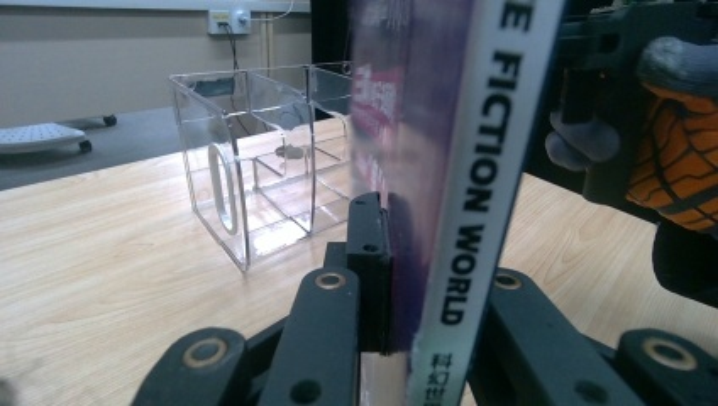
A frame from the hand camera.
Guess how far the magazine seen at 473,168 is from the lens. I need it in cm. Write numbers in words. Five centimetres
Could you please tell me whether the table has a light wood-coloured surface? Yes, it does.
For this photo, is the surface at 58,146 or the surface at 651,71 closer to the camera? The surface at 651,71
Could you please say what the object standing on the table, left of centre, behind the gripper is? A clear plastic holder with compartments
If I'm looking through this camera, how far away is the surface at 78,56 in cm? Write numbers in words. One hundred twenty centimetres
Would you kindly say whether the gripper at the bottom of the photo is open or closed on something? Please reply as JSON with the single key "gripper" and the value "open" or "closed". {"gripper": "closed"}
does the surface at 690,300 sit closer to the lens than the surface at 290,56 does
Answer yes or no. Yes
